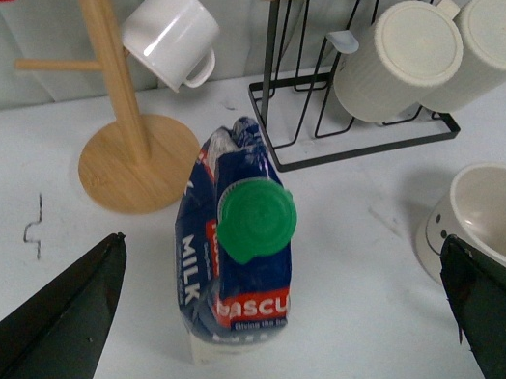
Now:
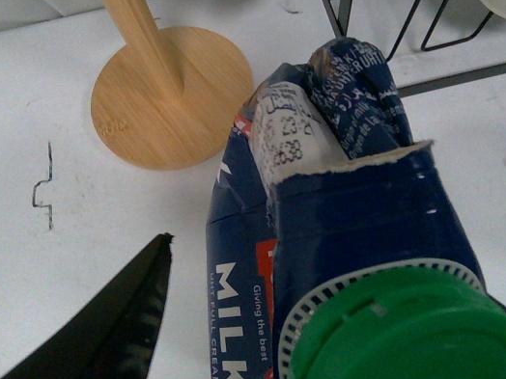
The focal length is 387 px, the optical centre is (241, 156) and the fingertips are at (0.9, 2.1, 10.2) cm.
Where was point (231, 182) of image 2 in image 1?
[193, 192]
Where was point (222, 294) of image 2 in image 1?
[185, 254]
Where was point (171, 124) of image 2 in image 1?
[140, 181]
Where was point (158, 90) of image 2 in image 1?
[133, 156]
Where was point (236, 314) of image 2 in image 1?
[194, 261]
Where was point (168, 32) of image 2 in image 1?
[141, 118]
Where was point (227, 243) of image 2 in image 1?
[189, 226]
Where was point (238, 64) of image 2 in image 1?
[191, 141]
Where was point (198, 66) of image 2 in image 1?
[162, 142]
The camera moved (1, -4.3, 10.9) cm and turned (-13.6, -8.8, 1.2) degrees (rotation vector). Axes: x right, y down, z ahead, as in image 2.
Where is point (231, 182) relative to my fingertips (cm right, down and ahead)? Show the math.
In image 1: (193, 192)
Lens distortion: small
With the camera's turn undone = (193, 192) rotated by (13.6, 8.8, -1.2) degrees = (253, 100)
Shift in y = 100 - 182 = -82 px
Pixels from centre = 100 - 156 = -56 px
Depth = (focal length · move down - pixels from centre · move ahead) / shift = (387 · (-4.3) - (-56) · 10.9) / (-82) = (-1664.1 - (-610.4)) / (-82) = -1053.7 / (-82) = 12.9 cm
Right of the camera = (x - centre x) · depth / focal length = (231 - 241) · 12.9 / 387 = -0.3 cm
Down from the camera = (y - centre y) · depth / focal length = (182 - 156) · 12.9 / 387 = 0.9 cm
From the fingertips = (right, down, depth) - fingertips = (-0.3, 0.9, 12.9) - (0.9, 2.1, 10.2) = (-1.2, -1.2, 2.7) cm
Would closing now pinch that exact spot? no
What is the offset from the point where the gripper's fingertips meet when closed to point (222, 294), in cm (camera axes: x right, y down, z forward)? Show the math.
In image 1: (185, 254)
Lens distortion: small
With the camera's turn undone = (185, 254) rotated by (13.6, 8.8, -1.2) degrees = (247, 160)
Shift in y = 160 - 294 = -134 px
Pixels from centre = 160 - 156 = 4 px
Depth = (focal length · move down - pixels from centre · move ahead) / shift = (387 · (-4.3) - 4 · 10.9) / (-134) = (-1664.1 - 43.6) / (-134) = -1707.7 / (-134) = 12.7 cm
Right of the camera = (x - centre x) · depth / focal length = (222 - 241) · 12.7 / 387 = -0.6 cm
Down from the camera = (y - centre y) · depth / focal length = (294 - 156) · 12.7 / 387 = 4.5 cm
From the fingertips = (right, down, depth) - fingertips = (-0.6, 4.5, 12.7) - (0.9, 2.1, 10.2) = (-1.5, 2.4, 2.5) cm
Would closing now pinch that exact spot? no
